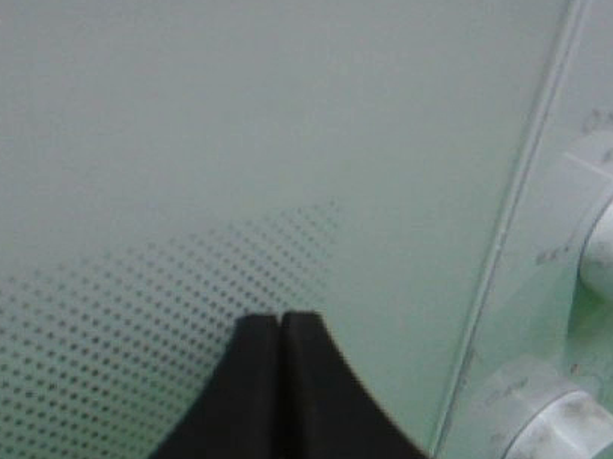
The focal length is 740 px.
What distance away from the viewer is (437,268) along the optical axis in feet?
0.483

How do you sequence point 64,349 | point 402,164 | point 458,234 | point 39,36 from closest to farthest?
point 39,36 < point 64,349 < point 402,164 < point 458,234

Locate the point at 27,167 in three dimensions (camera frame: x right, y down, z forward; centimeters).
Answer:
(-3.2, -0.7, 8.4)

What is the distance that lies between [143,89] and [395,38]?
4.1cm

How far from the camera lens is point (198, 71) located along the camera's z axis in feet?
0.300

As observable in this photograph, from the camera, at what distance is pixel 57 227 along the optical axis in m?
0.091

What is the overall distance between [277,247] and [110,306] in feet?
0.091

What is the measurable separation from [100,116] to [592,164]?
0.113 metres

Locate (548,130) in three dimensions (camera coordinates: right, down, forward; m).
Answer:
(0.046, -0.019, 0.143)

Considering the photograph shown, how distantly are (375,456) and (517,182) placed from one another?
82 mm

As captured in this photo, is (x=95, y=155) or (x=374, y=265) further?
(x=374, y=265)

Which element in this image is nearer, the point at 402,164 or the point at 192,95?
the point at 192,95

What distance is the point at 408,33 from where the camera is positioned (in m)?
0.110

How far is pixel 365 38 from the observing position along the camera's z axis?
106 mm

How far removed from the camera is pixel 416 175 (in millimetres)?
129

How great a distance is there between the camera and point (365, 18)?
0.104 meters

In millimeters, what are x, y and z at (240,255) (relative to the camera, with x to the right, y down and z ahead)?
(-10, 4, 112)

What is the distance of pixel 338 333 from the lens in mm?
138

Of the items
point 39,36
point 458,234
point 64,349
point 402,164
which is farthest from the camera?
point 458,234

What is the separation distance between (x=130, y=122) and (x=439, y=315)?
88 millimetres

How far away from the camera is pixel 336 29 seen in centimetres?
10.2

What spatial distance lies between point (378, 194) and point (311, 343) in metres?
0.032

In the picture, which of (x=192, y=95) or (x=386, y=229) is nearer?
(x=192, y=95)
